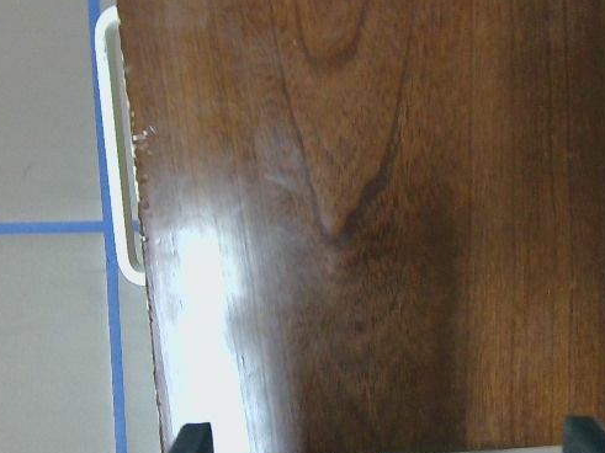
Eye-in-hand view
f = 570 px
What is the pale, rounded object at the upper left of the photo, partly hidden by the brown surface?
It is a white loop that looks like a handle or a frame.

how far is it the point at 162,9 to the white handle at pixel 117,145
3.8 inches

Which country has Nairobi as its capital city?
Nairobi is the capital of Kenya.

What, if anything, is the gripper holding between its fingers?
The gripper doesn't appear to be holding anything.

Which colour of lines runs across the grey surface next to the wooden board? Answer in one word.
Blue

